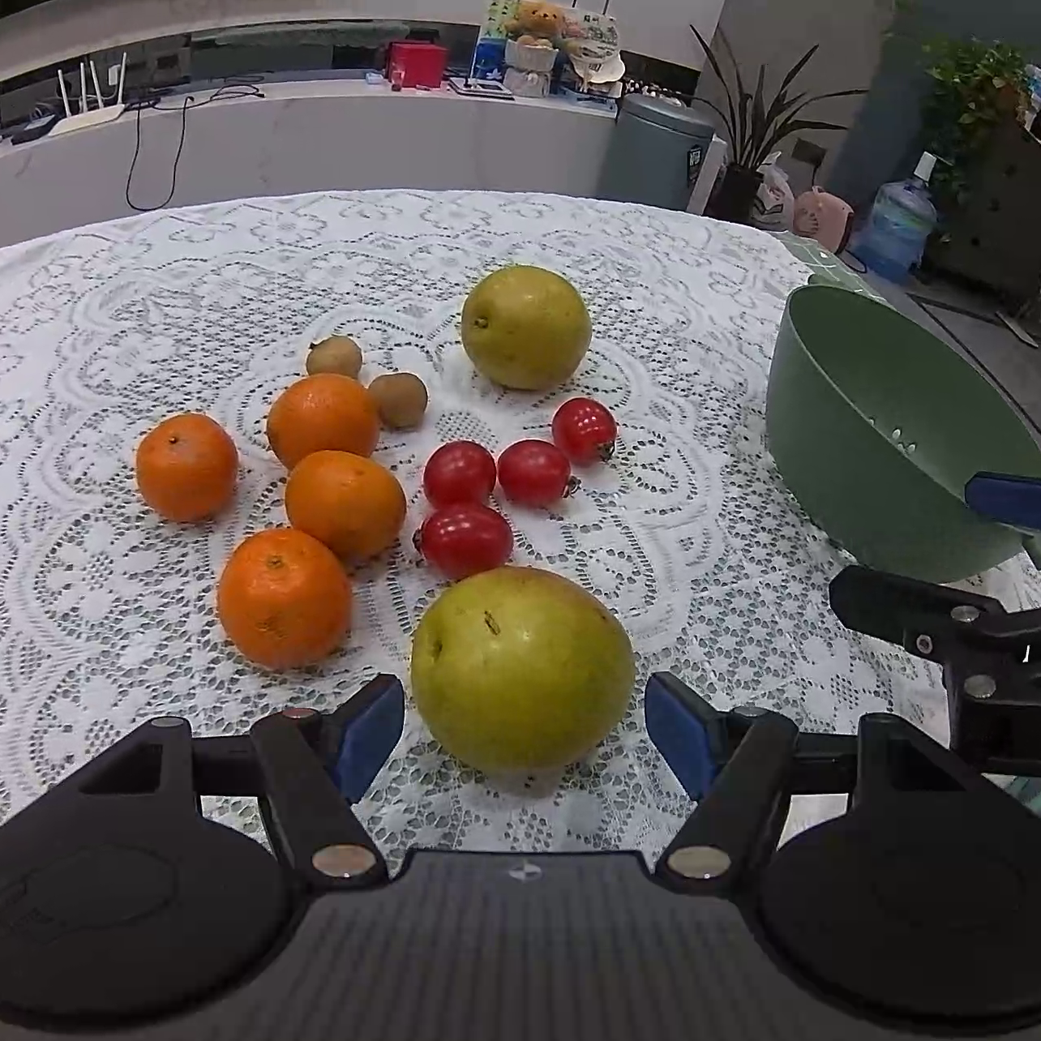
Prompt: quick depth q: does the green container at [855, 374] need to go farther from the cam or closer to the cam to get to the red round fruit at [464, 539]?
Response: closer

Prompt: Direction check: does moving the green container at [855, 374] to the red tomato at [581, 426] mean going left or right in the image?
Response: left

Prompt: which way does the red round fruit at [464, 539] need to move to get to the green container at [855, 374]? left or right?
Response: right

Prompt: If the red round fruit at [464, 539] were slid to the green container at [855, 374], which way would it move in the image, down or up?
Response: up

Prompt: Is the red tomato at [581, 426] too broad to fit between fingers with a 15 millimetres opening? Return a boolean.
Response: true

